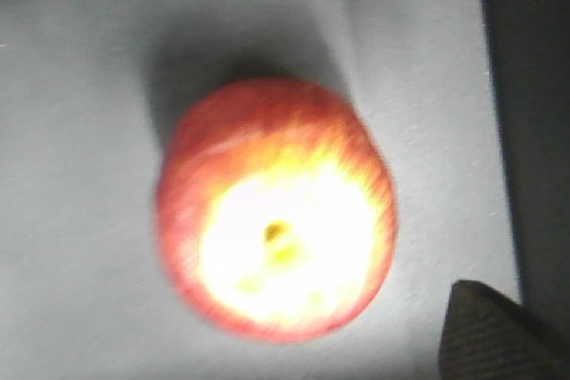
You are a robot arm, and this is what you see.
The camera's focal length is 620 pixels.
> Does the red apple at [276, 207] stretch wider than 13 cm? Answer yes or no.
no
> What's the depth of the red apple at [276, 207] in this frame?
16.5 cm
